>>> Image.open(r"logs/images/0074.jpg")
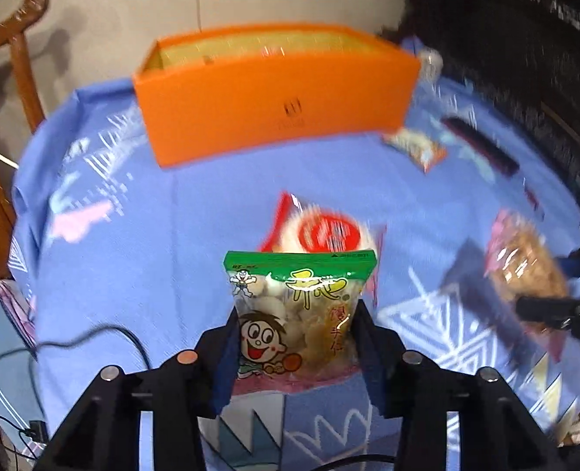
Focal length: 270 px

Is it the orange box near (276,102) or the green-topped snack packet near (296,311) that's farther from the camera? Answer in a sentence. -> Comparing the orange box near (276,102) with the green-topped snack packet near (296,311), the object at greater depth is the orange box.
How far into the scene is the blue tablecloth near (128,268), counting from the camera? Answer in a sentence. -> In this image, the depth of the blue tablecloth near (128,268) is roughly 208mm.
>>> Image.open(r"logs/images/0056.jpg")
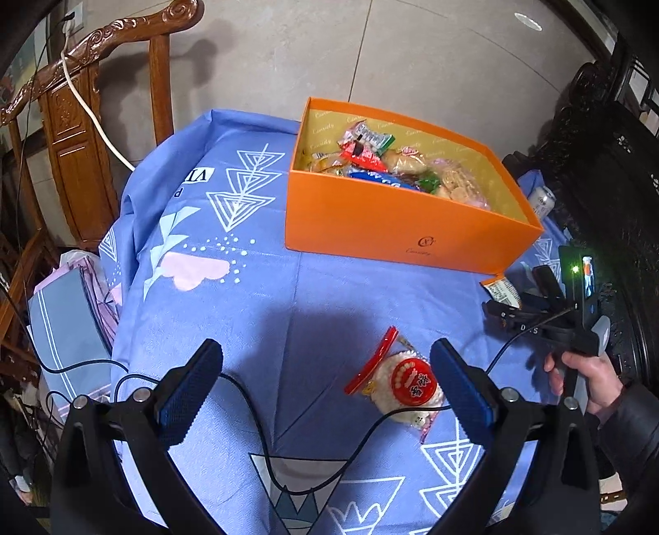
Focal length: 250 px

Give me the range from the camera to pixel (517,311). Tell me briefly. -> Along the camera's viewing axis, pixel (517,311) is 228mm out.
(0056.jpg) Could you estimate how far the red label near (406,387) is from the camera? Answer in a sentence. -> The range from the camera to the red label near (406,387) is 219mm.
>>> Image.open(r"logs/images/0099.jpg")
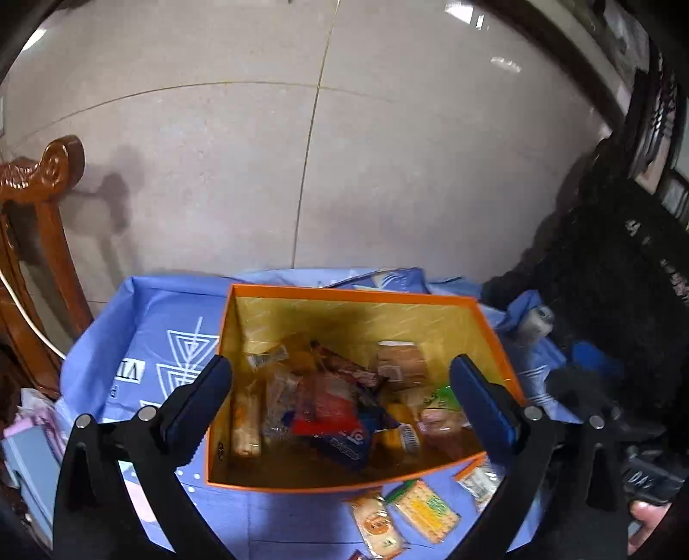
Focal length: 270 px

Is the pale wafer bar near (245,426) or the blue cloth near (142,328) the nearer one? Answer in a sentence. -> Between the pale wafer bar near (245,426) and the blue cloth near (142,328), the one more in the foreground is the pale wafer bar.
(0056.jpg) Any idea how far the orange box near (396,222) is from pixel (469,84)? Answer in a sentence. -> A string stretched from the orange box near (396,222) to pixel (469,84) would measure 421mm.
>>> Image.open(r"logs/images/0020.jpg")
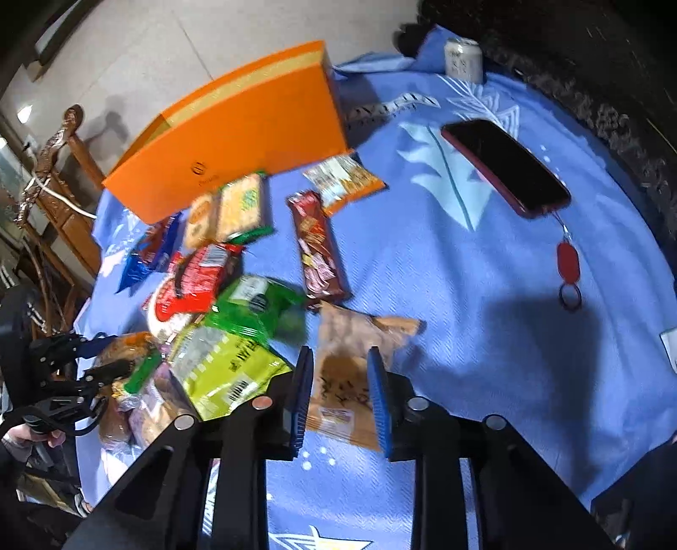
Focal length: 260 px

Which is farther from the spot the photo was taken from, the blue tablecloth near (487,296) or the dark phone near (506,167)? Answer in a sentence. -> Between the dark phone near (506,167) and the blue tablecloth near (487,296), the one that lies farther from the camera is the dark phone.
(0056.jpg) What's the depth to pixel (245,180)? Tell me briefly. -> The estimated depth of pixel (245,180) from the camera is 365mm.
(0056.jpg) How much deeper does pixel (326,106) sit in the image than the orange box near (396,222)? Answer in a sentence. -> Pixel (326,106) is farther from the camera than the orange box near (396,222) by 79mm.
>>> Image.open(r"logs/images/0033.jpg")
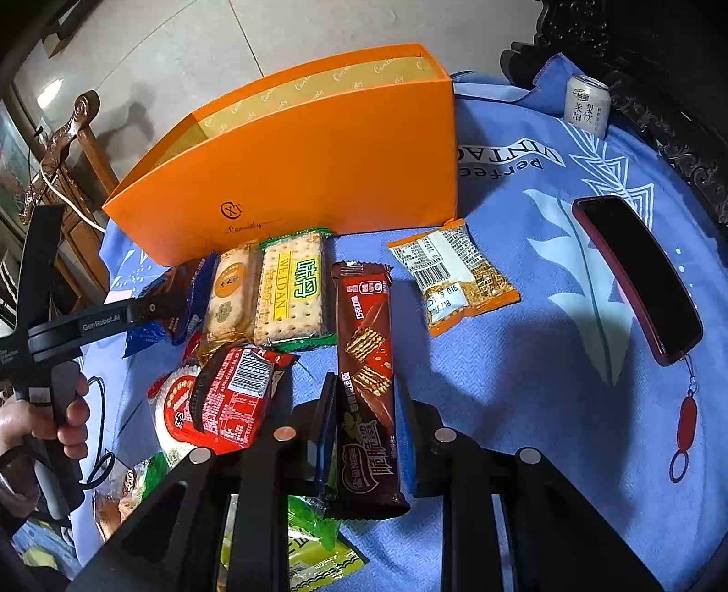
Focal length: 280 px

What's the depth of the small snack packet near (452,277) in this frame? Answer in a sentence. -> Looking through the camera, the small snack packet near (452,277) is about 164mm away.
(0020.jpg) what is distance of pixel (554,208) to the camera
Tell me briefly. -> Looking through the camera, pixel (554,208) is about 170mm away.
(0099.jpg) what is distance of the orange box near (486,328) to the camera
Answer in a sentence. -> Seen from the camera, the orange box near (486,328) lies at a depth of 325mm.
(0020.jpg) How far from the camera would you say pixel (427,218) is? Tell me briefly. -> The image puts pixel (427,218) at a depth of 197mm.
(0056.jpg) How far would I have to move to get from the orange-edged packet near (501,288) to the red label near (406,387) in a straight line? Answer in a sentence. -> The straight-line distance between the orange-edged packet near (501,288) and the red label near (406,387) is 218mm.
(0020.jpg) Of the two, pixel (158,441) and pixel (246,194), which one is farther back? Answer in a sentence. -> Seen from the camera, of pixel (158,441) and pixel (246,194) the further one is pixel (246,194).
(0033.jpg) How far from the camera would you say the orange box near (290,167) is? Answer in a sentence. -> From the lens, the orange box near (290,167) is about 171mm away.
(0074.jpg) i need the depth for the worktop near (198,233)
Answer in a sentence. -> The distance from the camera to the worktop near (198,233) is 233mm.
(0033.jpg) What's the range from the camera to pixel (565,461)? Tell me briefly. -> The camera sees pixel (565,461) at a depth of 103mm.
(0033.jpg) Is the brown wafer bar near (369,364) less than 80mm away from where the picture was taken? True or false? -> false
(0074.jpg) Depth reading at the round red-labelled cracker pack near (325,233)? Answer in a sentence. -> The camera is separated from the round red-labelled cracker pack near (325,233) by 215mm.
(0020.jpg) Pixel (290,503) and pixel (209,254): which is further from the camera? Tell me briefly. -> For pixel (290,503) versus pixel (209,254), the deeper object is pixel (209,254).
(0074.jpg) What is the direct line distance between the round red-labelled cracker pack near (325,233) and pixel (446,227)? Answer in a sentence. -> The direct distance between the round red-labelled cracker pack near (325,233) and pixel (446,227) works out to 140mm.
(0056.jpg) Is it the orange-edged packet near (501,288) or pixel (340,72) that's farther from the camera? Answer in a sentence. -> Between the orange-edged packet near (501,288) and pixel (340,72), the object deeper in the scene is pixel (340,72).
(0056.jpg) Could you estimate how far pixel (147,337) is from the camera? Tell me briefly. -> Pixel (147,337) sits 218mm from the camera.
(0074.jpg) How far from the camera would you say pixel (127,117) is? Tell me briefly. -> The camera depth at pixel (127,117) is 365mm.
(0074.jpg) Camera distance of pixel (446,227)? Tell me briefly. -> In camera coordinates, pixel (446,227) has a depth of 248mm.
